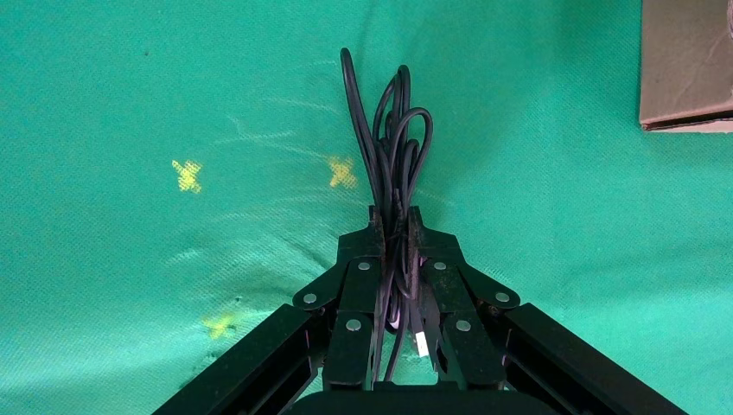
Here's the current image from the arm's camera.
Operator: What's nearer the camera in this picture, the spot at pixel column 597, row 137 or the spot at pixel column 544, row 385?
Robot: the spot at pixel column 544, row 385
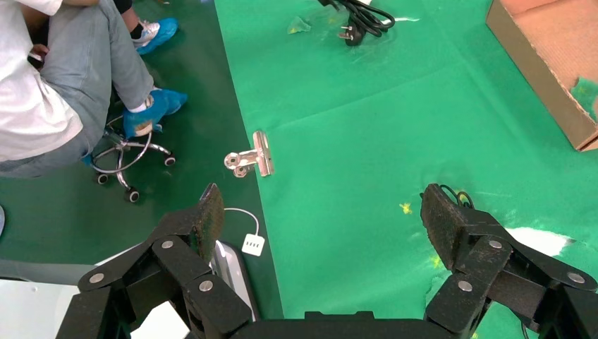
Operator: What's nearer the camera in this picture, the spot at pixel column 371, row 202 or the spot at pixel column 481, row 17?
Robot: the spot at pixel column 371, row 202
